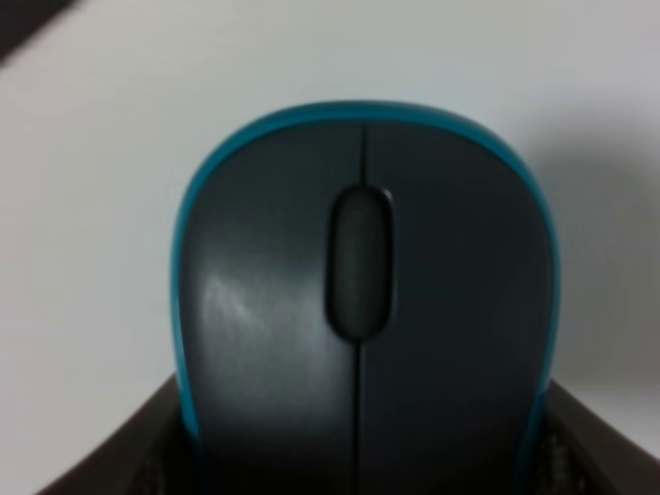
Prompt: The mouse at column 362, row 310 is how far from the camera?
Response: 0.086 metres.

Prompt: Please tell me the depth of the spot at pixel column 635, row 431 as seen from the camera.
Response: 0.228 metres.

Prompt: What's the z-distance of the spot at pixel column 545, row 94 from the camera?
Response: 0.183 metres.

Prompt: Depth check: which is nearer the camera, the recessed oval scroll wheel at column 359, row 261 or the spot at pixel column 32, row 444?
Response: The recessed oval scroll wheel at column 359, row 261.

